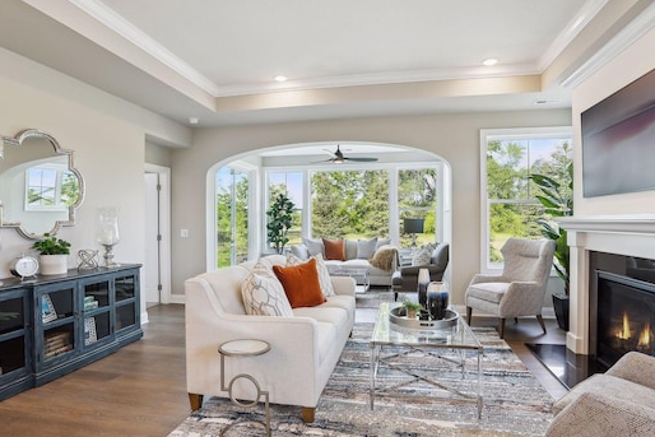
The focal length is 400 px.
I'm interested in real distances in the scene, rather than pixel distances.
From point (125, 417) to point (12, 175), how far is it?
2.22m

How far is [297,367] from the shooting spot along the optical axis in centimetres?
237

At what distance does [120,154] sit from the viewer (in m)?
4.54

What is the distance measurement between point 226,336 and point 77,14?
2525 mm

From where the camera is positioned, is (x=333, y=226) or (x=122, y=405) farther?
(x=333, y=226)

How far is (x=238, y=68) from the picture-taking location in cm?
430

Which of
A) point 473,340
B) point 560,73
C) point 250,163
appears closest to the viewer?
point 473,340

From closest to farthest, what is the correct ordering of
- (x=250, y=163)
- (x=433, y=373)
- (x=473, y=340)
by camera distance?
(x=473, y=340)
(x=433, y=373)
(x=250, y=163)

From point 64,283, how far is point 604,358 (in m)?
4.58

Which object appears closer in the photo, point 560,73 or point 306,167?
point 560,73

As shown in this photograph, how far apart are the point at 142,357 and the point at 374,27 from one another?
3584 mm

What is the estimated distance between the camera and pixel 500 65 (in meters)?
4.25

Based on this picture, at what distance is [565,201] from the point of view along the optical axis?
14.7 feet

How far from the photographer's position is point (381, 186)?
8418 millimetres

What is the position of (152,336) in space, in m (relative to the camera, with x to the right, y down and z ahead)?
(-1.91, 1.29, 4.32)

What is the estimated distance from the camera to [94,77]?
12.6ft

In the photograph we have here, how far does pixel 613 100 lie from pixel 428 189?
16.9ft

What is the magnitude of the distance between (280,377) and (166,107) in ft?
12.2

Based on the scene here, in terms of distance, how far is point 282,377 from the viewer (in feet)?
7.85

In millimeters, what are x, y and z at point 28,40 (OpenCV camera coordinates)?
(-2251, -1341, 3042)

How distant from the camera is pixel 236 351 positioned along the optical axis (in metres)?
2.22

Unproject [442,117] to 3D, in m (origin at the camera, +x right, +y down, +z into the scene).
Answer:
(1.48, -1.29, 5.16)

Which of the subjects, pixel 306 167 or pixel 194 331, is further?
pixel 306 167
